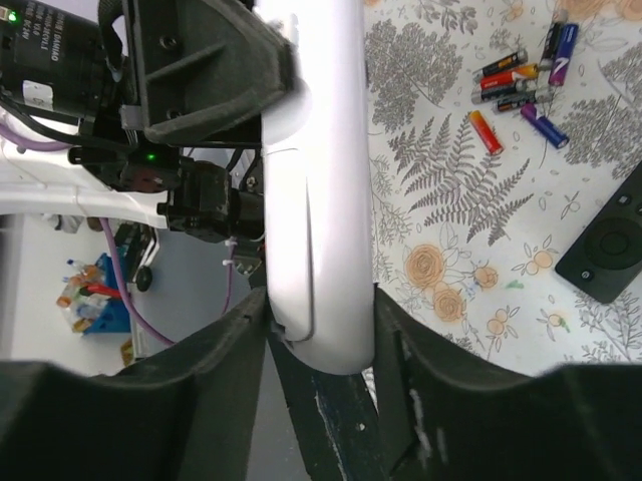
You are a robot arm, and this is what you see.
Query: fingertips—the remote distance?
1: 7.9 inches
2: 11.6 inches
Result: 1: 7.9 inches
